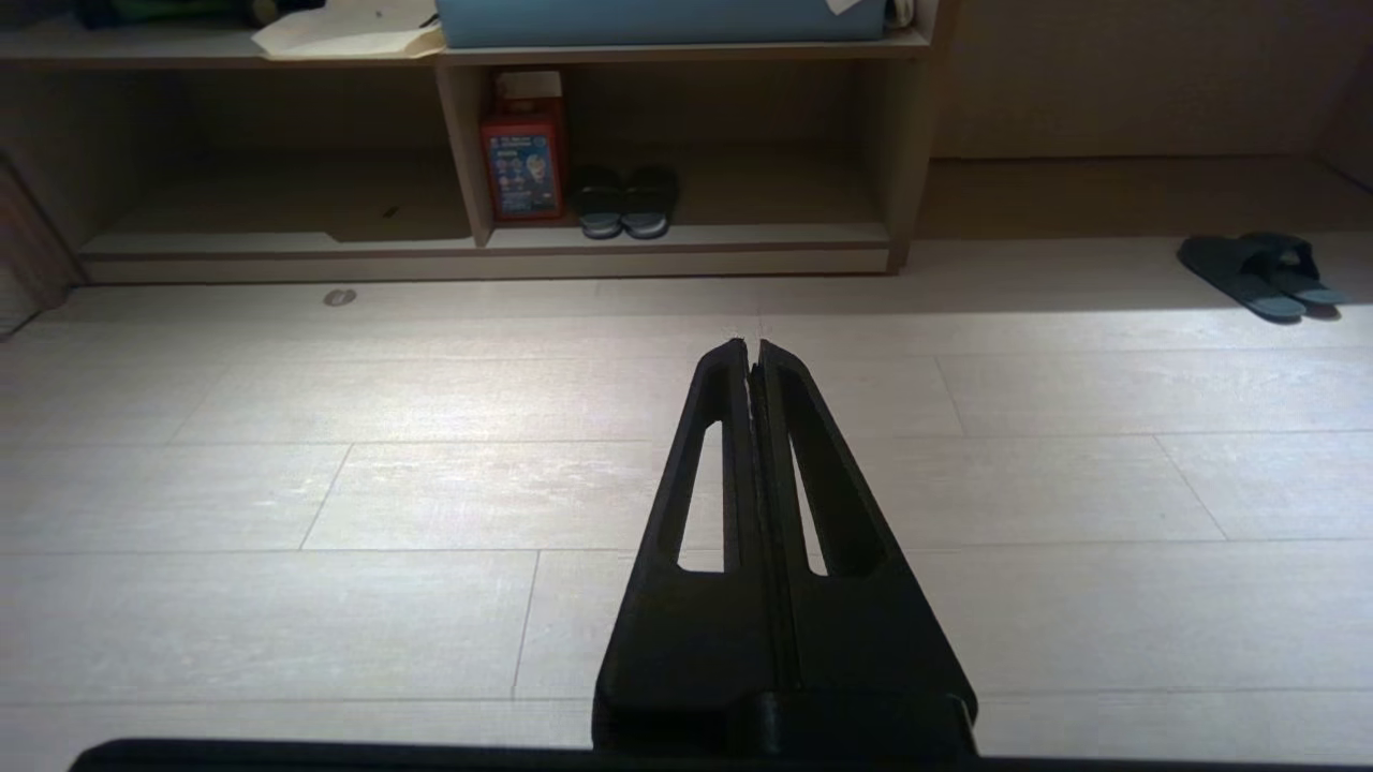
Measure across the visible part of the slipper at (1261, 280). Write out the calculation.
Physical size ≈ 24.4 cm
Edge pixels: (1194, 236), (1305, 309)
Size in the image = √((1305 - 1194)² + (309 - 236)²) = 133 px
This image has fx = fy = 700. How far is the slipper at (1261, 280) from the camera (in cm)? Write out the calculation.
Distance = focal length × physical size / size in the image = 700 × 24.4 / 133 = 128.4 cm
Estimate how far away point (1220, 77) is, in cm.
163.7
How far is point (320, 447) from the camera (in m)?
1.044
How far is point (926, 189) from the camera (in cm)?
163.9
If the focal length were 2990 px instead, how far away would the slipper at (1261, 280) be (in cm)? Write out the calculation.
Distance = focal length × physical size / size in the image = 2990 × 24.4 / 133 = 548.5 cm
